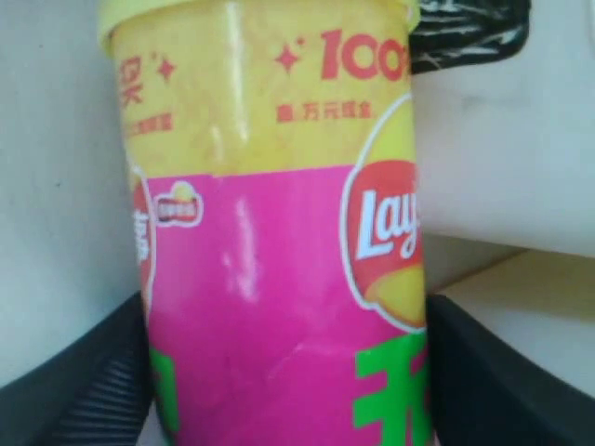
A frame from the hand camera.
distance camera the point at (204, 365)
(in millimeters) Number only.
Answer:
83
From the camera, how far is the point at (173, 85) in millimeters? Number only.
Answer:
77
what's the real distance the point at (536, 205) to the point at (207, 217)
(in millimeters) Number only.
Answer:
88
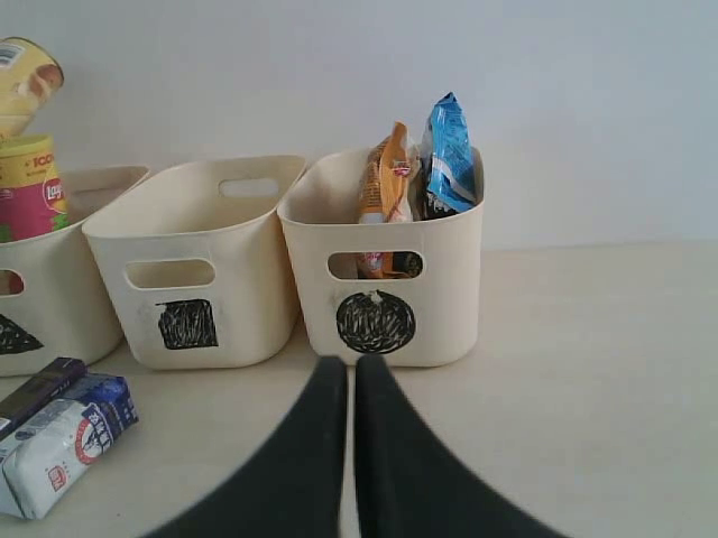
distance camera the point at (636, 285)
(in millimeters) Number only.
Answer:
584
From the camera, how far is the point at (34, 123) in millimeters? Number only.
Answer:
697
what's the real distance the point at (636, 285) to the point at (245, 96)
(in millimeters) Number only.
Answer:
482
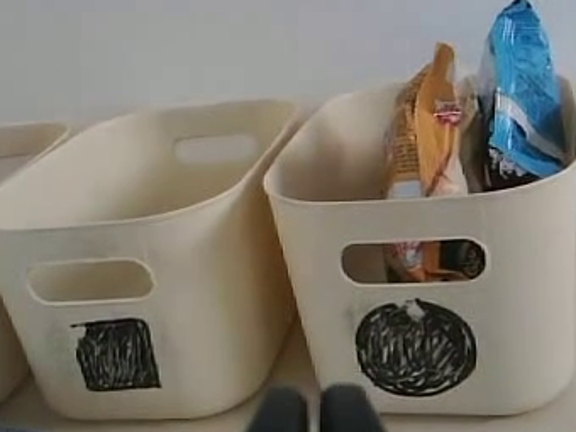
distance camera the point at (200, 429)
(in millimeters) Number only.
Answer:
521
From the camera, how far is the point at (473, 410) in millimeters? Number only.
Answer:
474
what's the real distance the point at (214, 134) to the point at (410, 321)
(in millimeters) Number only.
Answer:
305
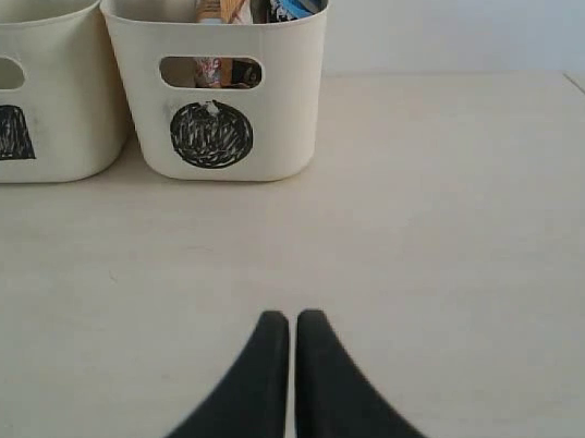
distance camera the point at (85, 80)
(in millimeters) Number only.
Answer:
439
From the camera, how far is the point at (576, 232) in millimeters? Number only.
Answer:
417
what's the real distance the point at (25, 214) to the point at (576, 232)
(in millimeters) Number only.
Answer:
438
